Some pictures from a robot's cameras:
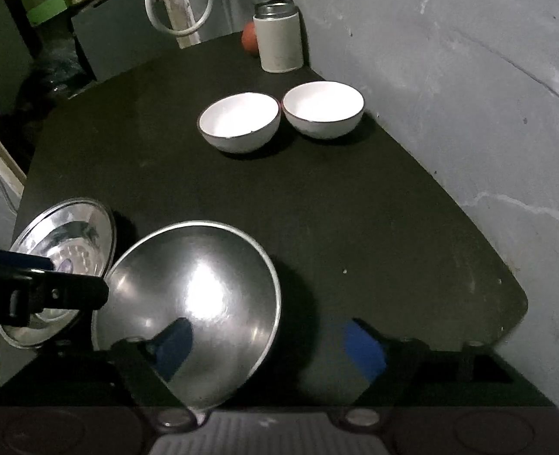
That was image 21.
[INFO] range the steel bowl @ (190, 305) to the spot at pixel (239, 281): 3.9 cm
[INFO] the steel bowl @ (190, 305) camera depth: 20.4 cm
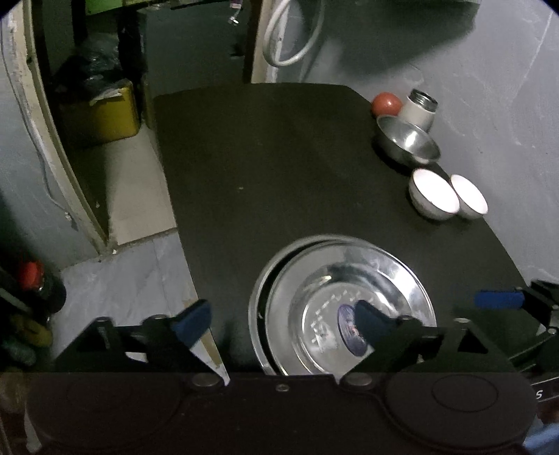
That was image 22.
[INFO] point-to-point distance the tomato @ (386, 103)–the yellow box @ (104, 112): 158.4 cm
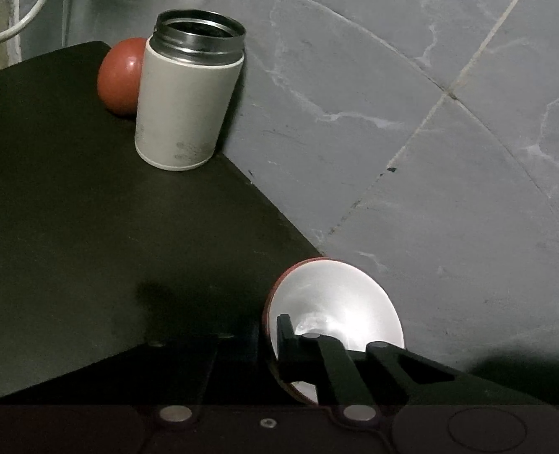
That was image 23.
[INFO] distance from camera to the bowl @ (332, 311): 19.4 cm
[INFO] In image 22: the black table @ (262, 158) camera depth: 35.6 cm
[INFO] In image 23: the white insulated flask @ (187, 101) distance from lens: 18.6 cm
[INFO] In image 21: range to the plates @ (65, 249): 28.5 cm
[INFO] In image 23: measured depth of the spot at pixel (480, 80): 11.6 cm
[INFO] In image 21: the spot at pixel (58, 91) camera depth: 136.7 cm
